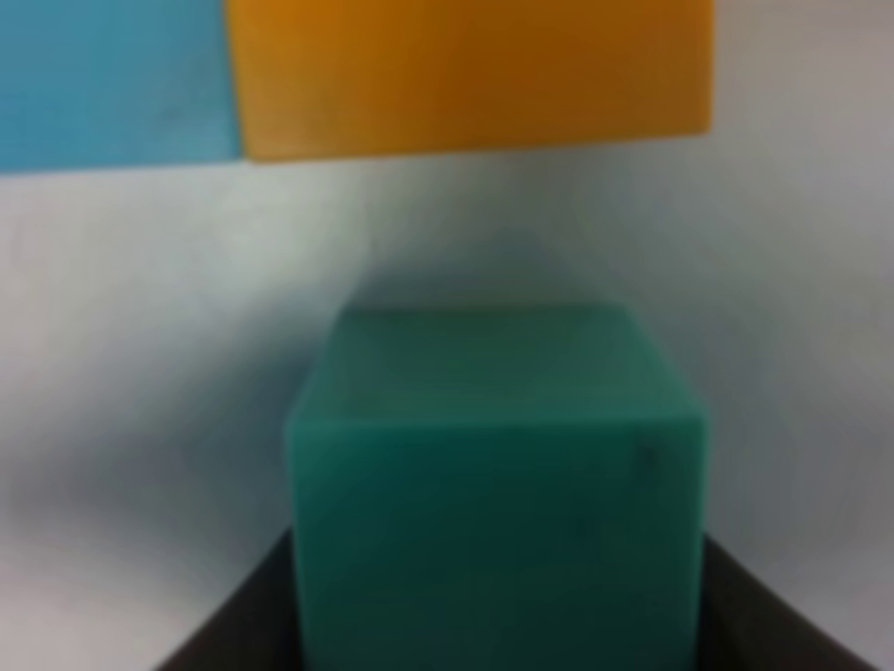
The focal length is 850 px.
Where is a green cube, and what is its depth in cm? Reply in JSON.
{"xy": [497, 491], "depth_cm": 8.9}
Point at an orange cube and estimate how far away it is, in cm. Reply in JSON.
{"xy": [467, 70], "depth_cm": 7.5}
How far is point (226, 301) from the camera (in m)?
0.114
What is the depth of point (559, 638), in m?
0.093
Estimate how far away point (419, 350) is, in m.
0.105
